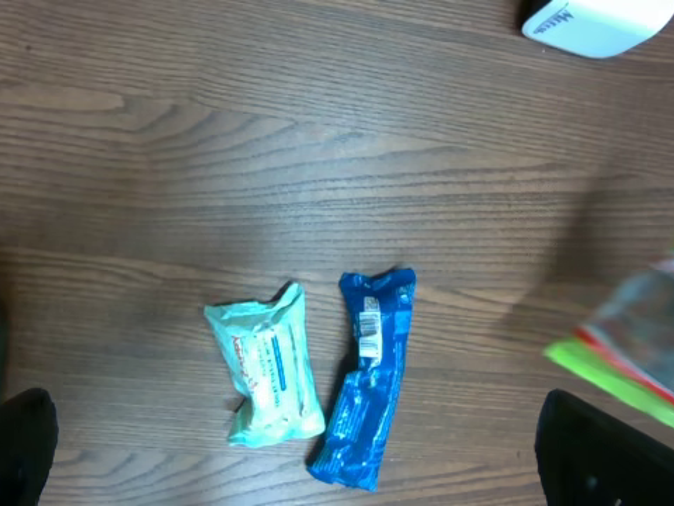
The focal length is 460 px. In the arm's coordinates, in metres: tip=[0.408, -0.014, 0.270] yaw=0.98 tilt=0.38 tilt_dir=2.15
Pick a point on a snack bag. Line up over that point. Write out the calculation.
Snack bag: at (257, 328)
Where the gripper would land: (234, 259)
Error right in the image ≈ 0.016 m
Error up in the image ≈ -0.047 m
Image right, in the arm's axes = (cos(yaw), sin(yaw)) = (cos(0.98), sin(0.98)) = (0.557, 0.830)
Image up, in the arm's axes = (-sin(yaw), cos(yaw)) = (-0.830, 0.557)
Move = error right * image right + error up * image up = 0.016 * (0.557, 0.830) + (-0.047) * (-0.830, 0.557) = (0.048, -0.013) m
New position = tip + move = (0.408, -0.014) + (0.048, -0.013) = (0.456, -0.027) m
Length of the move = sqrt(0.048^2 + (-0.013)^2) = 0.050 m
Already lined up (within 0.02 m)? 0.050 >= 0.02, so no
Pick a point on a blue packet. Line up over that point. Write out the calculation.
Blue packet: at (377, 295)
Where the gripper would land: (234, 259)
Error right in the image ≈ 0.112 m
Error up in the image ≈ -0.027 m
Image right, in the arm's axes = (cos(yaw), sin(yaw)) = (cos(0.98), sin(0.98)) = (0.557, 0.830)
Image up, in the arm's axes = (-sin(yaw), cos(yaw)) = (-0.830, 0.557)
Move = error right * image right + error up * image up = 0.112 * (0.557, 0.830) + (-0.027) * (-0.830, 0.557) = (0.085, 0.078) m
New position = tip + move = (0.408, -0.014) + (0.085, 0.078) = (0.493, 0.064) m
Length of the move = sqrt(0.085^2 + 0.078^2) = 0.115 m
Already lined up (within 0.02 m)? 0.115 >= 0.02, so no
